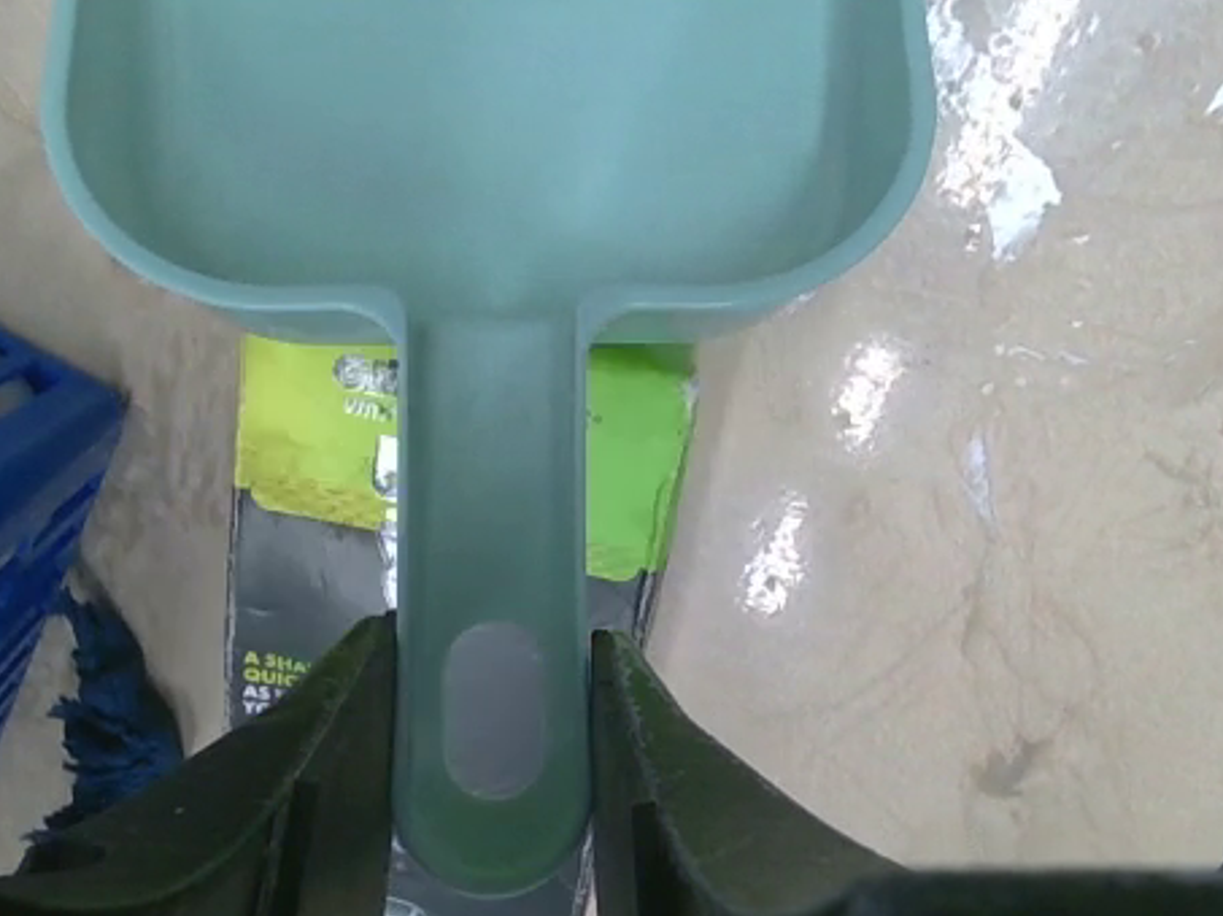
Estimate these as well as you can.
Query: I'd like the distance from the camera to the handle.
(1) 141mm
(2) 268mm
Result: 1
Query: Give me a length estimate for the handle.
(1) 43mm
(2) 133mm
(3) 76mm
Result: 3
Query: How much distance separates the camera from the teal plastic dustpan?
(1) 371mm
(2) 177mm
Result: 2
Query: Tell me if the handle would slide into a 10mm opening without touching the sides.
(1) No
(2) Yes
Result: 1
Query: What's the 3D distance the teal plastic dustpan at <479, 90> to the handle at <492, 760>?
(1) 153mm
(2) 108mm
Result: 2
